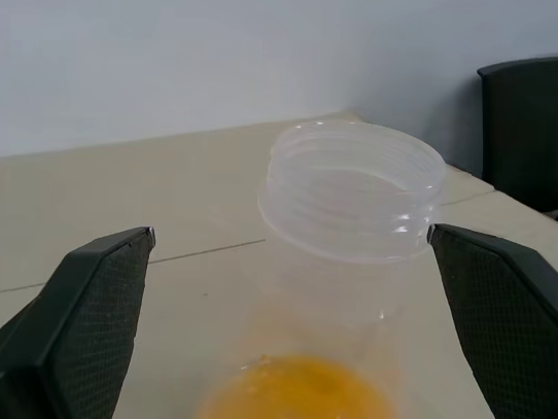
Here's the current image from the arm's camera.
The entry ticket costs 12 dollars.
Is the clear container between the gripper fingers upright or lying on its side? It appears to be upright.
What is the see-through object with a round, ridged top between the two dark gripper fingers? It looks like a clear plastic container, such as a jar or bottle, with a clear lid.
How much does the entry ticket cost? The entry ticket costs 12 dollars.
Give the depth of the spot at pixel (516,138) relative to the camera. (in centimetres) Round it. Answer in a sentence. I'd say 83 cm.
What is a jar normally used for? Storing food or small items
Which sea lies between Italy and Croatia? The Adriatic Sea
